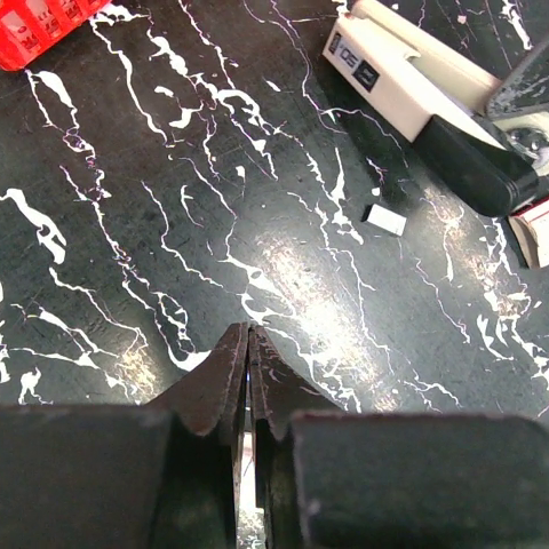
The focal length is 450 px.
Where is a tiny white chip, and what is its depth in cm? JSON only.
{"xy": [383, 217], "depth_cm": 29.3}
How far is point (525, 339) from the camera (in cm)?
31.0
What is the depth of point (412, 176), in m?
0.298
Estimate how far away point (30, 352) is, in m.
0.264
